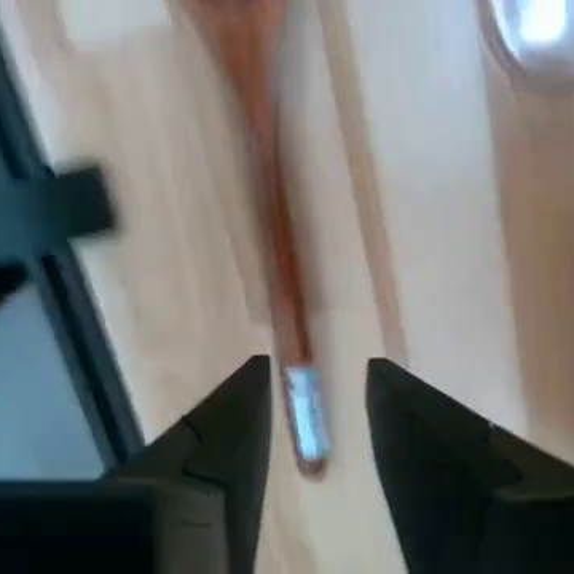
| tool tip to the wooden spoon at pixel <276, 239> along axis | 7 cm |
